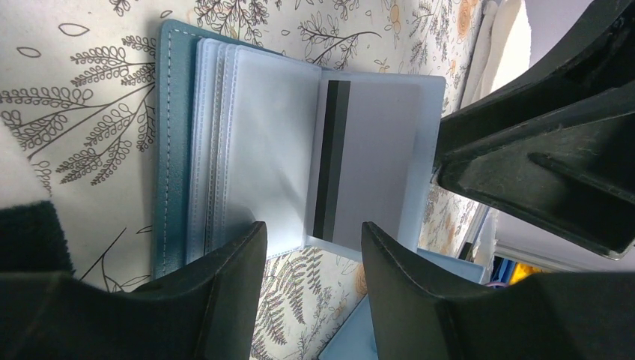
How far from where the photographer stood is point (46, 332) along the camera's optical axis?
0.033m

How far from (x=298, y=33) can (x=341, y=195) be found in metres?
0.084

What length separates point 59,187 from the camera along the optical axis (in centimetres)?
9.7

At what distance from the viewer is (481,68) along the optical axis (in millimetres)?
371

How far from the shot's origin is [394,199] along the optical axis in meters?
0.151

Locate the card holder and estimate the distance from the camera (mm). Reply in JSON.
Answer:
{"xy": [172, 151], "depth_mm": 117}

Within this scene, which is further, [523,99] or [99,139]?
[523,99]

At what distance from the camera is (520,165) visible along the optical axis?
12.1 cm

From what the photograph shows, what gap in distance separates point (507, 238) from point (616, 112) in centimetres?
79.4

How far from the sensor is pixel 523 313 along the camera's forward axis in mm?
38

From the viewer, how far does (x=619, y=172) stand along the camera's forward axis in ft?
0.404

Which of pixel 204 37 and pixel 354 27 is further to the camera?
pixel 354 27

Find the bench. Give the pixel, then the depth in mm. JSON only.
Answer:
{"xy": [76, 97], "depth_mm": 96}

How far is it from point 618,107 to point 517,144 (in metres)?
0.033

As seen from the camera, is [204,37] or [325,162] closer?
[204,37]

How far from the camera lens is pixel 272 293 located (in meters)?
0.185

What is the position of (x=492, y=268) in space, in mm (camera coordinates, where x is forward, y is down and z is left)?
(860, 227, -466)

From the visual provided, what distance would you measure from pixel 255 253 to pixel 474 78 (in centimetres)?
35.8

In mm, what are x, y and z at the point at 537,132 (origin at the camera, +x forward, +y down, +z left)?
(116, -19, -80)
